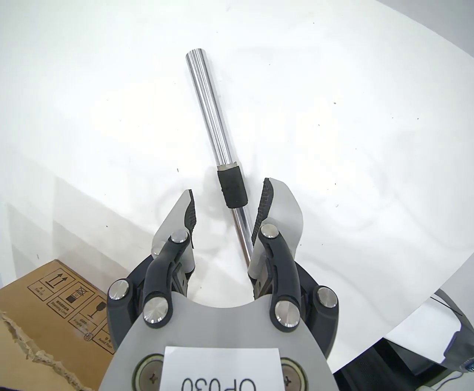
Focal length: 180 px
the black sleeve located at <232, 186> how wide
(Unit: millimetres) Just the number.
18
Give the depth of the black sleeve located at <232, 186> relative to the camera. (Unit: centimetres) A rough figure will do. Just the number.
14
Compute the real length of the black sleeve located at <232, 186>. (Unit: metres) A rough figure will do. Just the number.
0.04
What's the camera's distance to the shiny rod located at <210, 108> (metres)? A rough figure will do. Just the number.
0.13
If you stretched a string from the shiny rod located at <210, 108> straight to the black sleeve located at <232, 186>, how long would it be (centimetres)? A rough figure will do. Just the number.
6
